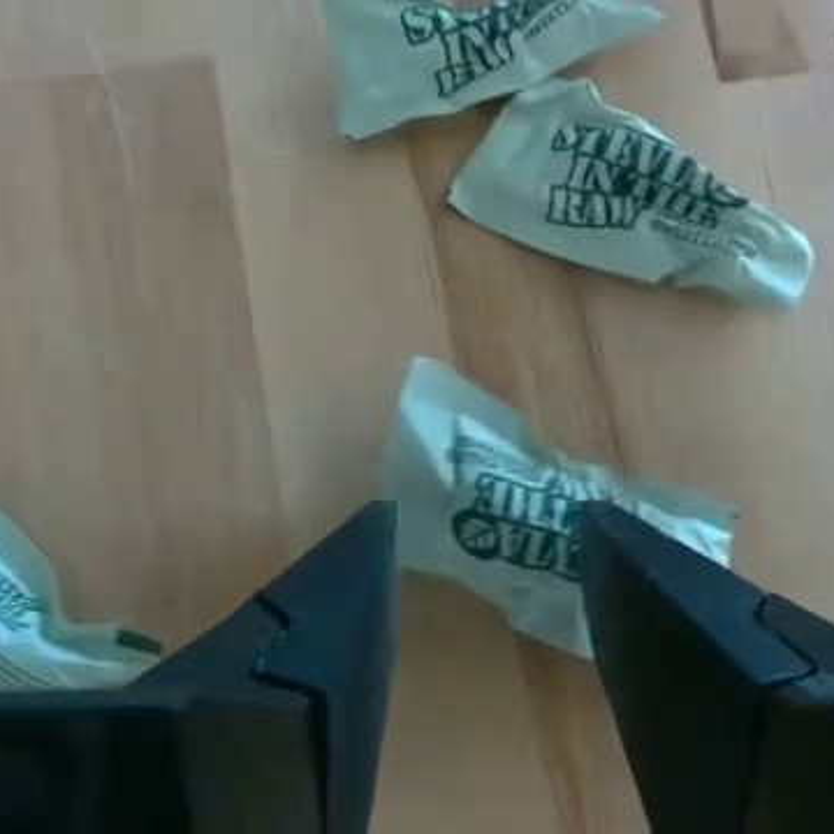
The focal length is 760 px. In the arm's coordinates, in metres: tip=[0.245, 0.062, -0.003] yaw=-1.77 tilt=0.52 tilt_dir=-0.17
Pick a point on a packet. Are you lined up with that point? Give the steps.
Packet: at (559, 531)
Going straight down, the gripper lands at: (508, 541)
Gap right in the picture ~ 0.008 m
Gap up in the picture ~ 0.002 m
Picture right, in the arm's axes = (cos(yaw), sin(yaw)) = (cos(-1.77), sin(-1.77)) = (-0.198, -0.980)
Picture up, in the arm's axes = (-sin(yaw), cos(yaw)) = (0.980, -0.198)
Move = gap right * picture right + gap up * picture up = 0.008 * (-0.198, -0.980) + 0.002 * (0.980, -0.198) = (0.000, -0.008) m
Target = tip + move = (0.245, 0.062) + (0.000, -0.008) = (0.245, 0.054) m
Distance to move = sqrt(0.000**2 + (-0.008)**2) = 0.008 m
Lined up (within 0.02 m)? 0.008 < 0.02, so yes
